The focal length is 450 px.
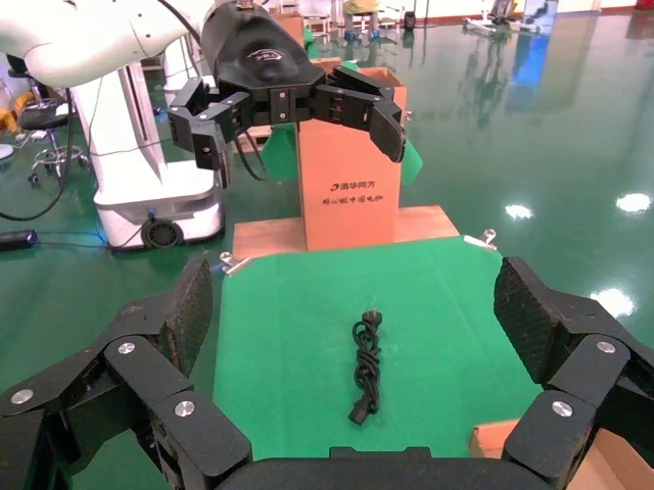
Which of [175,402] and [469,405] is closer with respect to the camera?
[175,402]

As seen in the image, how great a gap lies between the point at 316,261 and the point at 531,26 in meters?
5.356

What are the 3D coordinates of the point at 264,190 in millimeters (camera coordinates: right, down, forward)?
(-340, -295, 2417)

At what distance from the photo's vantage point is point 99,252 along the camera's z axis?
211.2 cm

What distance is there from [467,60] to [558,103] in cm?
130.6

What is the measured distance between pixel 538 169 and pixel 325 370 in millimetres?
1986

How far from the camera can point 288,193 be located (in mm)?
2376

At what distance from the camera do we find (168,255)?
6.797ft

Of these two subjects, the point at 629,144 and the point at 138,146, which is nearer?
the point at 138,146

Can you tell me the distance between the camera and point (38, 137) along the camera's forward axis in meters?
3.458

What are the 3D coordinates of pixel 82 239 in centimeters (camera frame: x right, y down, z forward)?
(-122.0, -2.8, 221.2)

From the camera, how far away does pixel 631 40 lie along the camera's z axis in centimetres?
459.6

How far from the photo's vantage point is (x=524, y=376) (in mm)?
688

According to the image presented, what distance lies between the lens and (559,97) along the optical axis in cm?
318.9

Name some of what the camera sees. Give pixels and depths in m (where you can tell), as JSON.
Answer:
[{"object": "power cord", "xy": [365, 365]}, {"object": "upright cardboard carton", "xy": [347, 174], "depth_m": 1.561}]

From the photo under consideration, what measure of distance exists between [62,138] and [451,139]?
2.786 meters

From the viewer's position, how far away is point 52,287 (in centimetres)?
189.3

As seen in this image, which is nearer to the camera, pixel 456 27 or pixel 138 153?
pixel 138 153
